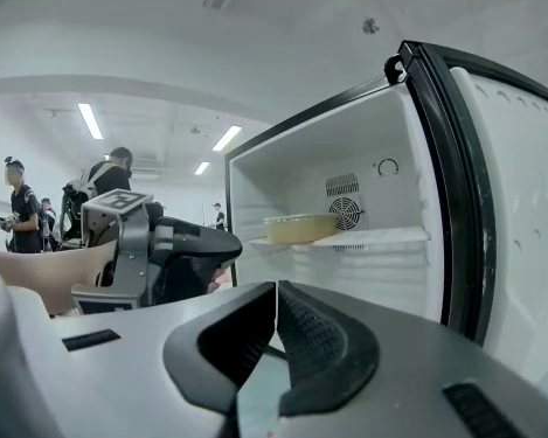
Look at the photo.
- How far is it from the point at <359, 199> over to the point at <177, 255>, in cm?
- 38.9 cm.
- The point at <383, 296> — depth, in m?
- 0.368 m.
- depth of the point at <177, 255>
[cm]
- 16.5 cm.
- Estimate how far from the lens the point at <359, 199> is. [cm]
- 39.6 cm.
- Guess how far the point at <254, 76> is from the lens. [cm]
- 140.5 cm.
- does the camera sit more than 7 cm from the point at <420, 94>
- Yes.
